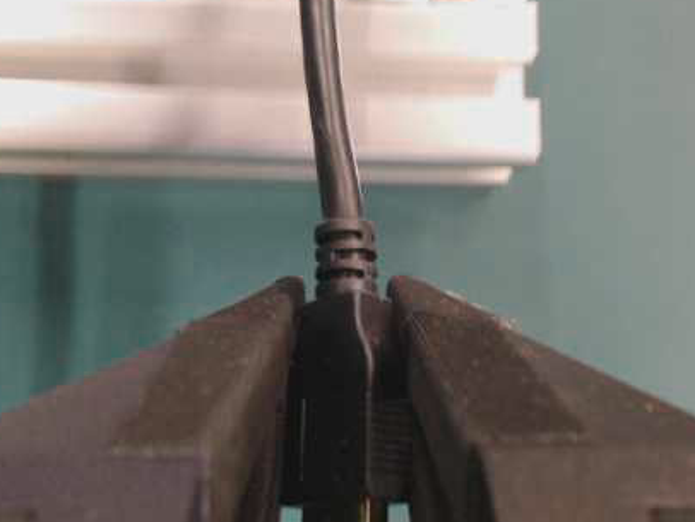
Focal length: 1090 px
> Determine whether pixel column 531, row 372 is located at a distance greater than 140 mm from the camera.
No
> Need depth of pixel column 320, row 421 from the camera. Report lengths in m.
Roughly 0.142 m
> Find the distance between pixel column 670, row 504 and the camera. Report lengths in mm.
Roughly 75 mm
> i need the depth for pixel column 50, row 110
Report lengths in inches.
Roughly 7.2 in
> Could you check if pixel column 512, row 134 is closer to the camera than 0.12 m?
No
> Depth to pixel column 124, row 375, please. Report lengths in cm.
Roughly 10.2 cm
